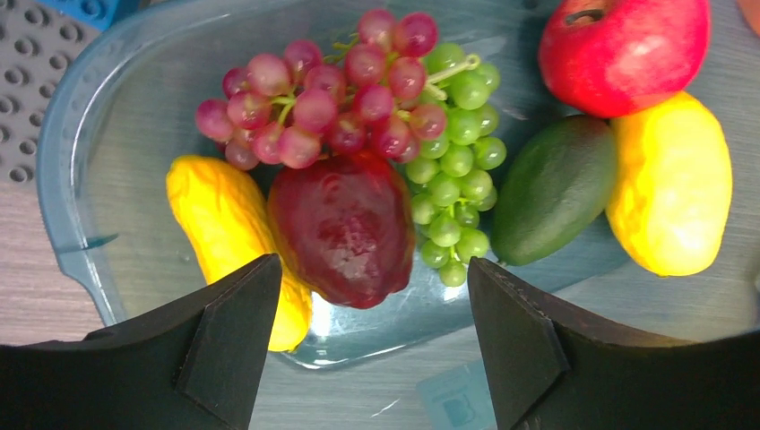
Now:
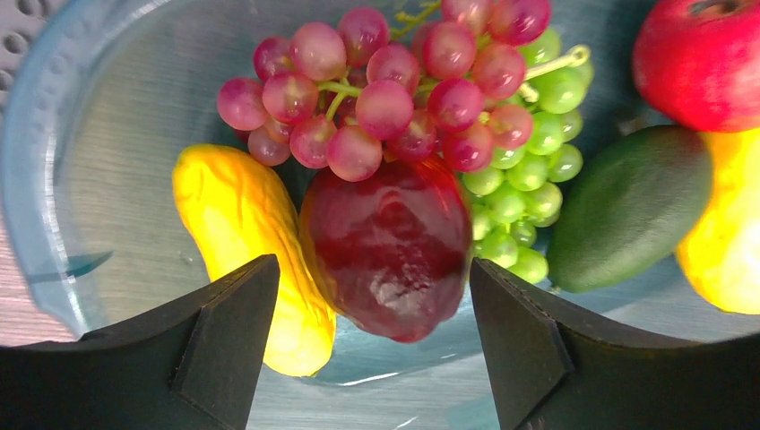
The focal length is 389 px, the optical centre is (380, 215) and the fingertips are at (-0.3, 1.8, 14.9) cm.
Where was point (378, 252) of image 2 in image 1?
[326, 225]
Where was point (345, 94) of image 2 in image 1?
[291, 105]
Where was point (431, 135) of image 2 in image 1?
[360, 130]
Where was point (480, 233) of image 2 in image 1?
[427, 217]
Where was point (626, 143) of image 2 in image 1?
[543, 132]
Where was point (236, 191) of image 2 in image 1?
[215, 188]
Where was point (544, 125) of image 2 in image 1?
[462, 120]
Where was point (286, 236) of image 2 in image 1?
[259, 224]
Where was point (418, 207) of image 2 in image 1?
[354, 187]
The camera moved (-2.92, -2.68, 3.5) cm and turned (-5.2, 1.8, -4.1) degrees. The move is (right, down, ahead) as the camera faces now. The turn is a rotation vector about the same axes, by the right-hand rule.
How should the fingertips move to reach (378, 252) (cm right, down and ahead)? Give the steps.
Match in image 1: (326, 225)
Lens distortion: small
Without the rotation = (326, 225) rotated by (5.2, -1.8, 4.1) degrees = (314, 185)
Disparity in y = 185 - 252 = -67 px
Pixels from centre = 185 - 215 = -30 px
Depth = (focal length * move down - pixels from centre * move ahead) / disparity = (389 * (-2.68) - (-30) * 3.5) / (-67) = (-1042.52 - (-105)) / (-67) = -937.52 / (-67) = 14.0 cm
Right of the camera = (x - centre x) * depth / focal length = (378 - 380) * 14.0 / 389 = -0.1 cm
Down from the camera = (y - centre y) * depth / focal length = (252 - 215) * 14.0 / 389 = 1.3 cm
Offset = (right, down, depth) - fingertips = (-0.1, 1.3, 14.0) - (-0.3, 1.8, 14.9) = (0.2, -0.5, -0.9) cm
Is that point where the fingertips would close? maybe
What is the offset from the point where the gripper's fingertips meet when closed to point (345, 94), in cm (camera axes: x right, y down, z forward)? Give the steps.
Match in image 1: (291, 105)
Lens distortion: small
Without the rotation = (291, 105) rotated by (5.2, -1.8, 4.1) degrees = (285, 58)
Disparity in x = 285 - 345 = -60 px
Pixels from centre = 285 - 380 = -95 px
Depth = (focal length * move right - pixels from centre * move ahead) / disparity = (389 * (-2.92) - (-95) * 3.5) / (-60) = (-1135.88 - (-332.5)) / (-60) = -803.38 / (-60) = 13.4 cm
Right of the camera = (x - centre x) * depth / focal length = (345 - 380) * 13.4 / 389 = -1.2 cm
Down from the camera = (y - centre y) * depth / focal length = (94 - 215) * 13.4 / 389 = -4.2 cm
Offset = (right, down, depth) - fingertips = (-1.2, -4.2, 13.4) - (-0.3, 1.8, 14.9) = (-0.9, -6.0, -1.5) cm
Is that point where the fingertips would close? no
